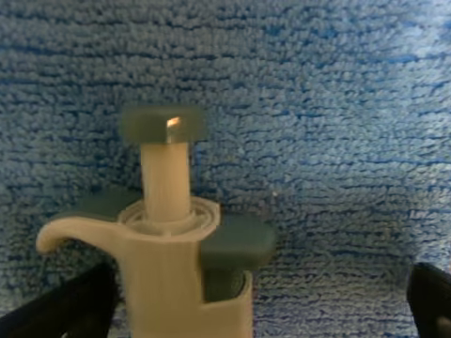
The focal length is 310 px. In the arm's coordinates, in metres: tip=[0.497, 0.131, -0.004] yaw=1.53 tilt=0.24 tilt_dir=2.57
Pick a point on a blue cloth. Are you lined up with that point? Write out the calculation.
Blue cloth: at (355, 122)
Going straight down, the gripper lands at: (255, 280)
Gap right in the image ≈ 0.028 m
Gap up in the image ≈ 0.050 m
Image right, in the arm's axes = (cos(yaw), sin(yaw)) = (cos(1.53), sin(1.53)) = (0.041, 0.999)
Image up, in the arm's axes = (-sin(yaw), cos(yaw)) = (-0.999, 0.041)
Move = gap right · image right + gap up · image up = 0.028 · (0.041, 0.999) + 0.050 · (-0.999, 0.041) = (-0.049, 0.030) m
Goal = tip + move = (0.497, 0.131) + (-0.049, 0.030) = (0.448, 0.161) m
Length of the move = √((-0.049)² + 0.030²) = 0.057 m
Lined up (within 0.02 m)? 0.057 ≥ 0.02, so no
